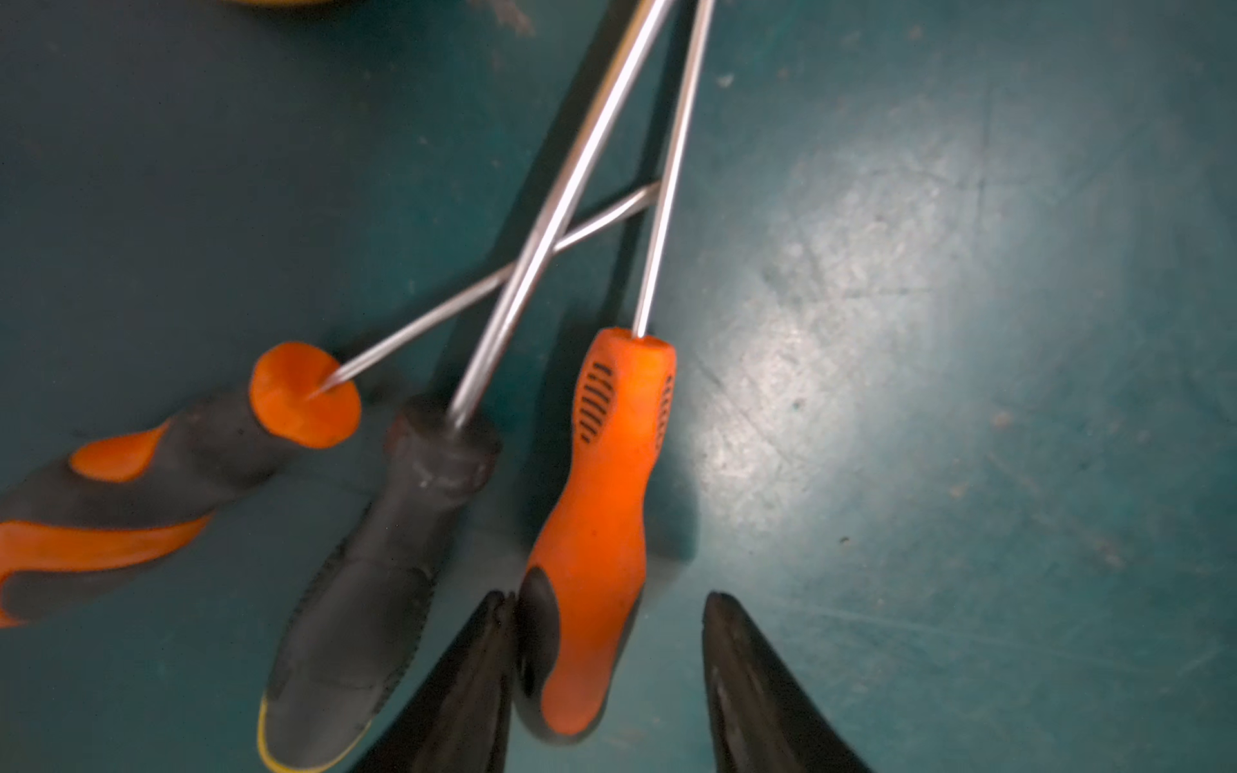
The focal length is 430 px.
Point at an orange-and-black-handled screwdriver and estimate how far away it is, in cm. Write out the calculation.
Pixel: (109, 508)
Opposite edges: (139, 433), (193, 537)
Size in the image = sqrt((193 - 139)**2 + (537 - 433)**2) = 117 px
True size ~ 2.0 cm
Depth = focal length * true size / size in the image = 430 * 2.0 / 117 = 7.4 cm
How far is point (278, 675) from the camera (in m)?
0.087
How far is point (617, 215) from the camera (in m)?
0.080
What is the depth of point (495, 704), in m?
0.077
